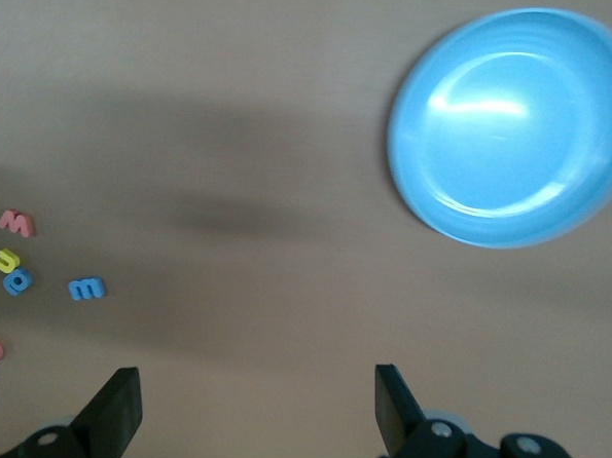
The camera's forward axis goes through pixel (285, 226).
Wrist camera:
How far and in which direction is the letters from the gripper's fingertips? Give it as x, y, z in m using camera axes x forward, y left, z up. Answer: (0.284, 0.212, -0.011)
